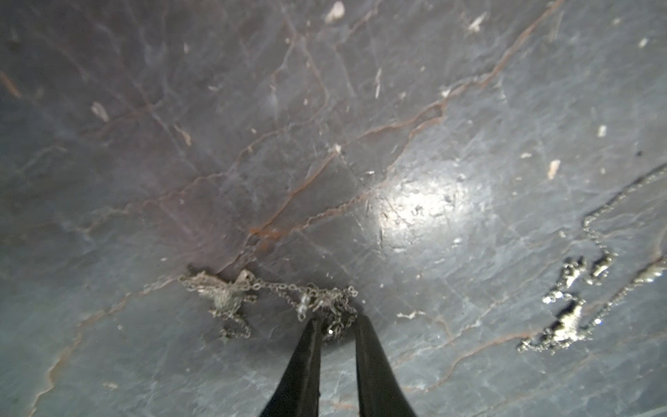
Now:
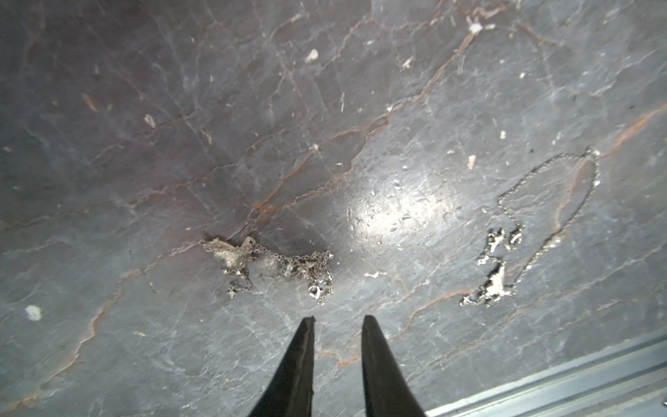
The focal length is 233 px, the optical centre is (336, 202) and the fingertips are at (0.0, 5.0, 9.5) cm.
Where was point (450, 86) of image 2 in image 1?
[535, 60]
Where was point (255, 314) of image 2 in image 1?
[255, 362]
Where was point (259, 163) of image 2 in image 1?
[258, 172]
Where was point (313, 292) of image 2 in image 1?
[330, 336]
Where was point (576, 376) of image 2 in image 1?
out of view
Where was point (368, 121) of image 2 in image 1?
[414, 112]
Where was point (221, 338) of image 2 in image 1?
[213, 390]
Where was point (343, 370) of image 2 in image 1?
out of view
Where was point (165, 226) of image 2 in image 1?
[133, 256]
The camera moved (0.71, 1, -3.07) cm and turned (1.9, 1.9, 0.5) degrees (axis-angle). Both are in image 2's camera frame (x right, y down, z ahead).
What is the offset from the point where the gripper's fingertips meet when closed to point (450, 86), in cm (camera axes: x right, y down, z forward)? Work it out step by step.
In image 1: (535, 60)
Lens distortion: small
Corrected for the turn = (535, 60) rotated by (-1.9, -1.9, -0.5) degrees = (517, 72)
Disparity in x = 517 - 450 = 67 px
Pixels from centre = 517 - 336 = 181 px
Depth = (focal length * move right - pixels from centre * move ahead) / disparity = (233 * 0.71 - 181 * (-3.07)) / 67 = (165.43 - (-555.67)) / 67 = 721.1 / 67 = 10.8 cm
Right of the camera ~ 5.3 cm
Down from the camera ~ -5.0 cm
Offset = (right, down, depth) - fingertips = (5.3, -5.0, 10.8) - (0.0, 5.0, 9.5) = (5.3, -10.0, 1.3) cm
If I closed now, would that point be between the fingertips? no
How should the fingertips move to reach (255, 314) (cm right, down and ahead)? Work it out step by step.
In image 1: (255, 362)
Lens distortion: small
Corrected for the turn = (255, 362) rotated by (-1.9, -1.9, -0.5) degrees = (246, 376)
Disparity in y = 376 - 314 = 62 px
Pixels from centre = 376 - 202 = 174 px
Depth = (focal length * move down - pixels from centre * move ahead) / disparity = (233 * 1 - 174 * (-3.07)) / 62 = (233 - (-534.18)) / 62 = 767.18 / 62 = 12.4 cm
Right of the camera ~ -4.3 cm
Down from the camera ~ 5.6 cm
Offset = (right, down, depth) - fingertips = (-4.3, 5.6, 12.4) - (0.0, 5.0, 9.5) = (-4.3, 0.6, 2.9) cm
If I closed now, would that point be between the fingertips? no
